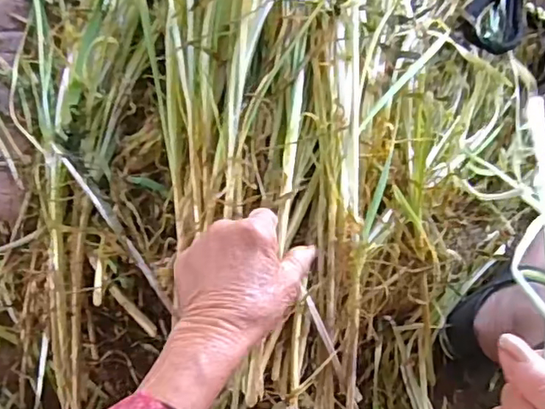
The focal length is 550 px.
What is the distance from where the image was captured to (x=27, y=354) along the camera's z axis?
0.571m

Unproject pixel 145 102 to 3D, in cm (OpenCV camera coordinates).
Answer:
(-11.7, -8.9, 53.5)

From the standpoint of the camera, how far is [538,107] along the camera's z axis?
430 mm

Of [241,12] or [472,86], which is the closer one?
[241,12]

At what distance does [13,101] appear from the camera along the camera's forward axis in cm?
64.1

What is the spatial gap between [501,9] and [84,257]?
511mm

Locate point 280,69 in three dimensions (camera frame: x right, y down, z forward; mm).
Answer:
(7, -104, 463)

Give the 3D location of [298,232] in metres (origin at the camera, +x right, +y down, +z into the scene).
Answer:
(0.022, 0.025, 0.452)

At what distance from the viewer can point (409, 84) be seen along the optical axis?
0.507 metres

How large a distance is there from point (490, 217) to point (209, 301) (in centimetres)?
37.9

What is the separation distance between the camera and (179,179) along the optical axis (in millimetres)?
472

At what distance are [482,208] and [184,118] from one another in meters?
0.339

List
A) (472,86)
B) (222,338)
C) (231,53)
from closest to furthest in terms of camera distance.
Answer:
(222,338) → (231,53) → (472,86)

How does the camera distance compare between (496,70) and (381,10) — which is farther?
(496,70)

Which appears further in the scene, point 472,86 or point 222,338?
point 472,86

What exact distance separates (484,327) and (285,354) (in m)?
0.203

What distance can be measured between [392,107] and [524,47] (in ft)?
0.815

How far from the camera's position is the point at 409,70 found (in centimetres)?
49.7

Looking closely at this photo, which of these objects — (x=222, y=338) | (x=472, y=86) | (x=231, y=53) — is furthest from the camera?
(x=472, y=86)

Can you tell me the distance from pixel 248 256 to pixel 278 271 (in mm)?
27

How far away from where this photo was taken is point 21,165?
0.617m

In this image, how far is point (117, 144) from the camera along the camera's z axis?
514mm

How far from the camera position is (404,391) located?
1.763 ft
